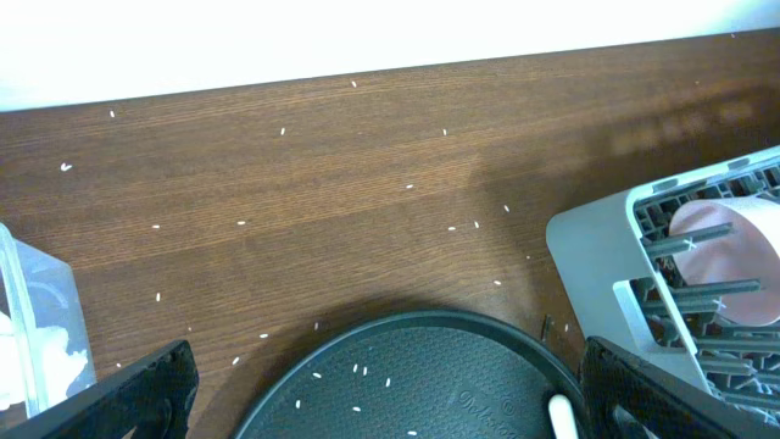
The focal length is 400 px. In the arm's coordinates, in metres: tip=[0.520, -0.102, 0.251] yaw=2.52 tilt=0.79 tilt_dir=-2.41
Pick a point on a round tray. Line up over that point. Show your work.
Round tray: at (463, 365)
Spot straight below the gripper: (323, 350)
Gap right in the picture ≈ 0.126 m
Gap up in the picture ≈ -0.012 m
Picture right, in the arm's axes = (cos(yaw), sin(yaw)) = (cos(2.52), sin(2.52)) = (-0.813, 0.582)
Picture up, in the arm's axes = (-sin(yaw), cos(yaw)) = (-0.582, -0.813)
Move = gap right · picture right + gap up · picture up = 0.126 · (-0.813, 0.582) + (-0.012) · (-0.582, -0.813) = (-0.095, 0.083) m
Target = tip + move = (0.520, -0.102) + (-0.095, 0.083) = (0.425, -0.019) m
Distance to move = √((-0.095)² + 0.083²) = 0.126 m
Lined up before the move (within 0.02 m)? 0.126 ≥ 0.02, so no
